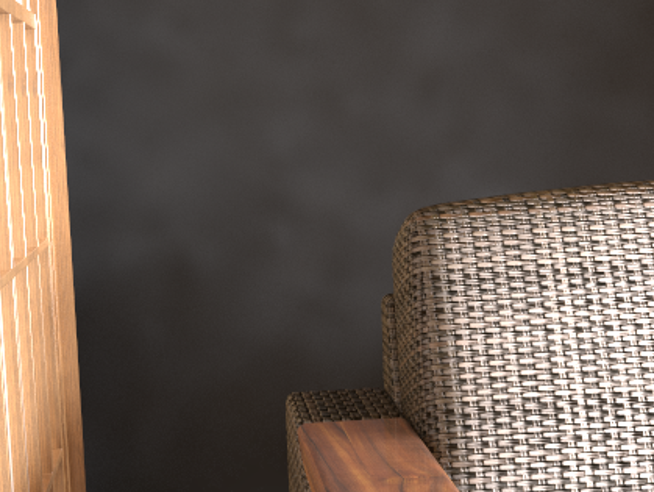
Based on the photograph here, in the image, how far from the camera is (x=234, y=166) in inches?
120

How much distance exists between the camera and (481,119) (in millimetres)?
3101

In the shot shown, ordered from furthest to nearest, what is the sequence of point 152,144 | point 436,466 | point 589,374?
point 152,144, point 589,374, point 436,466

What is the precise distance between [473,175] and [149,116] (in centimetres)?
73

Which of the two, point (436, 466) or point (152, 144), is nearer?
point (436, 466)

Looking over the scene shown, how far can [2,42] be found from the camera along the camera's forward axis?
1.60 metres

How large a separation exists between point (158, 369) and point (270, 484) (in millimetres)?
368

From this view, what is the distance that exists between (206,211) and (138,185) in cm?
16

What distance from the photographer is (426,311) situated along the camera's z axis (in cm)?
146

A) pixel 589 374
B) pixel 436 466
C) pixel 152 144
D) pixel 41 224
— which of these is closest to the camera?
pixel 436 466

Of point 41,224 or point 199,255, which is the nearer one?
point 41,224

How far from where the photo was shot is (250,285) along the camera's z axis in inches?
121

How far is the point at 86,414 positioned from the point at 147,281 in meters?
0.33

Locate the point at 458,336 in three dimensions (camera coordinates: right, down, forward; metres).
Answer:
(0.14, 0.09, 1.44)

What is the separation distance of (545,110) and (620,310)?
67.0 inches

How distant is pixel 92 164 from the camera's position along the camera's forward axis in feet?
9.92

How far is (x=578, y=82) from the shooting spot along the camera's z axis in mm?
3116

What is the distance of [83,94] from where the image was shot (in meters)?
3.01

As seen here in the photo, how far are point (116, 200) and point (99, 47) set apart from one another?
33 centimetres

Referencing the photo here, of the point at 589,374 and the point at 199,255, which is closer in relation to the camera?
the point at 589,374

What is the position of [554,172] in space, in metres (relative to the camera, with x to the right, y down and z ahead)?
(0.51, -0.16, 3.13)

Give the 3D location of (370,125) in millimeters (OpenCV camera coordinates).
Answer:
(97, -266, 3077)

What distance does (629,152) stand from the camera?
10.3 ft
